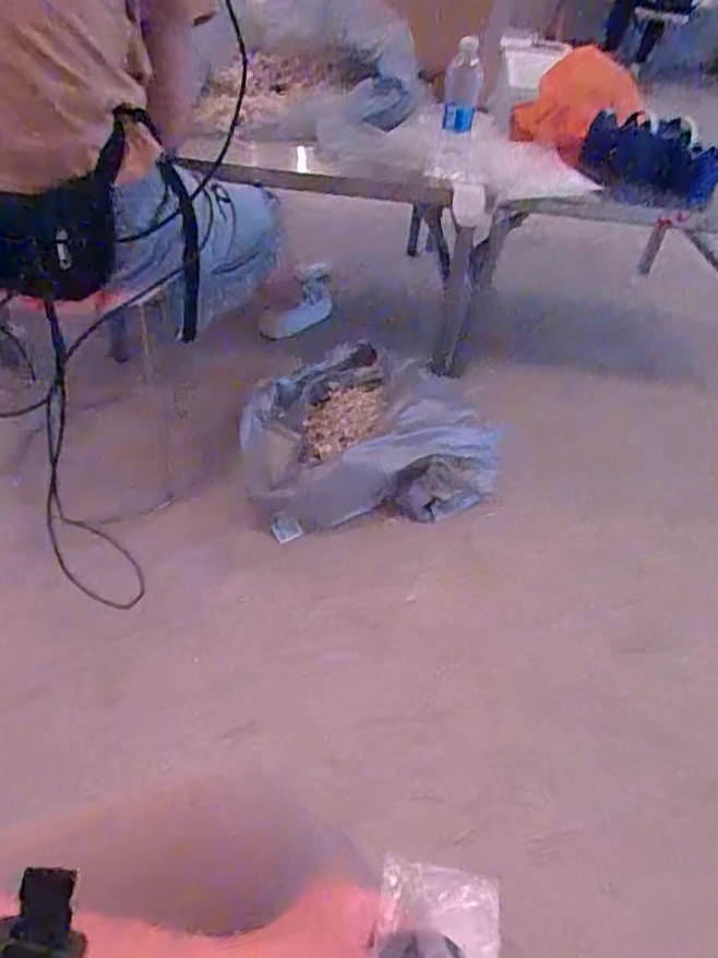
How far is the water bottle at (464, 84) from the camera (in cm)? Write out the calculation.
Edge pixels: (472, 35), (453, 133)
Real size ≈ 17.9 cm
Size in the image = √((472 - 453)² + (133 - 35)²) = 100 px
Focal length ≈ 670 px
Distance from the camera = focal length × real size / size in the image = 670 × 17.9 / 100 = 119.9 cm
